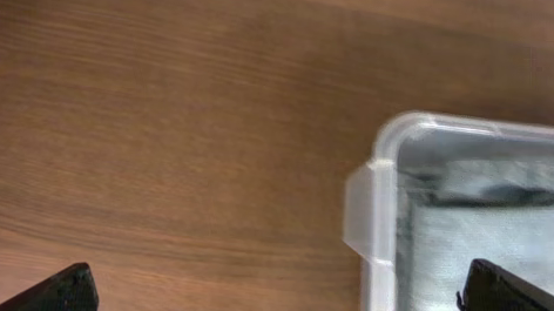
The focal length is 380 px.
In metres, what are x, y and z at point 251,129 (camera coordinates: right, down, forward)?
(-0.023, -0.024, 0.357)

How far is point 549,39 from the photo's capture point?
404 millimetres

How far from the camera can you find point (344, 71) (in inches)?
14.78

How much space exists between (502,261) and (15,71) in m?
0.417

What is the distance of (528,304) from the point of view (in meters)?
0.071

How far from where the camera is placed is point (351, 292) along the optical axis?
1.123ft

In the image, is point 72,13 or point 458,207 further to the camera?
point 72,13

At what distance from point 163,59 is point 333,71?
0.164m

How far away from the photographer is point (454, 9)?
39.8 centimetres

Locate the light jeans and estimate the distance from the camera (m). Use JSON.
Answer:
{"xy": [518, 230], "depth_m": 0.226}

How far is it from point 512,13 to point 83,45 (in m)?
0.443

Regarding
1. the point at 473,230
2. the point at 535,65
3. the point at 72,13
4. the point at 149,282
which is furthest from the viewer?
the point at 535,65

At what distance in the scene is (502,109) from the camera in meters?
0.385

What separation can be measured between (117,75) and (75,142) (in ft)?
0.234

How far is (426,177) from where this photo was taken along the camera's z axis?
0.834ft

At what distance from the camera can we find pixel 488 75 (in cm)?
39.0

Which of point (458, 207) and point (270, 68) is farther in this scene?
point (270, 68)

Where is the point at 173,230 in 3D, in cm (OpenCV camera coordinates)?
(-9.1, 6.6, 33.6)
